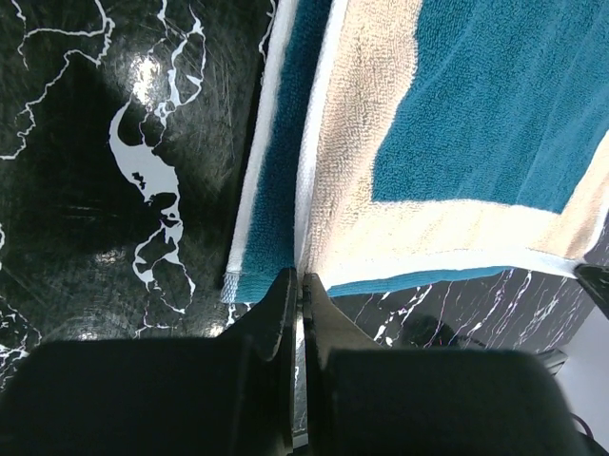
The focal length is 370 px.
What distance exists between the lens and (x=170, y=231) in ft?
0.469

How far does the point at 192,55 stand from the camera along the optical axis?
4.66 inches

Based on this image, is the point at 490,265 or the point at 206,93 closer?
the point at 206,93

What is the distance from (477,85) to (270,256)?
0.136 meters

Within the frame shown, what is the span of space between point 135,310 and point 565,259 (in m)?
0.366

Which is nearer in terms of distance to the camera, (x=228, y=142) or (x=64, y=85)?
(x=64, y=85)

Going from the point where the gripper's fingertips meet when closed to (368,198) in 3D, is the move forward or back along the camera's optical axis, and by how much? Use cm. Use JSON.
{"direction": "forward", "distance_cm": 2.9}

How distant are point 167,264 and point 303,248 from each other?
0.055 metres

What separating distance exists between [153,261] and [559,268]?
0.346m

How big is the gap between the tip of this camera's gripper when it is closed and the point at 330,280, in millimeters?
44

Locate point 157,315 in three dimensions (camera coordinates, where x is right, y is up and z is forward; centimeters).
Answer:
(-6.3, -3.6, 15.7)

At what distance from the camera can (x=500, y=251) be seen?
0.958ft

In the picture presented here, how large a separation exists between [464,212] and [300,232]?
0.439 feet

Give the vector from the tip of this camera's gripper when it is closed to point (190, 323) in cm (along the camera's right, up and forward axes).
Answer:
(-5.1, -2.3, 2.0)

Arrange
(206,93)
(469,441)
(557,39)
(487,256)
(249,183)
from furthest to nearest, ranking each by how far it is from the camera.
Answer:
(487,256) > (557,39) > (249,183) > (206,93) > (469,441)

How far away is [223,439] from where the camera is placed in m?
0.032

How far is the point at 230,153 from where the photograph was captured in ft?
0.464

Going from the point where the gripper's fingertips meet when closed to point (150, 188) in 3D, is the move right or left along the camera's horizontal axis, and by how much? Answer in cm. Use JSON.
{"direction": "left", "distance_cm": 5.3}

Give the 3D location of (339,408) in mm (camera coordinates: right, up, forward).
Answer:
(3, -15, 32)

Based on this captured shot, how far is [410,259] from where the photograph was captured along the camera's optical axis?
0.743 ft

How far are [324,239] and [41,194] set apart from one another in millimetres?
104

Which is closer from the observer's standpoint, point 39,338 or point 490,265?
point 39,338

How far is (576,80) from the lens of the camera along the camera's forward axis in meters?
0.241

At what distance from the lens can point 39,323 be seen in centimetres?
13.1

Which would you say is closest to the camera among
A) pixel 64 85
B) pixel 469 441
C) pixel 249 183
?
pixel 469 441

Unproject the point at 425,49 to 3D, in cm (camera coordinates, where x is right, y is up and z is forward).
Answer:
(5.2, 7.9, 16.0)

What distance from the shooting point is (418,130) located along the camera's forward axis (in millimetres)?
180
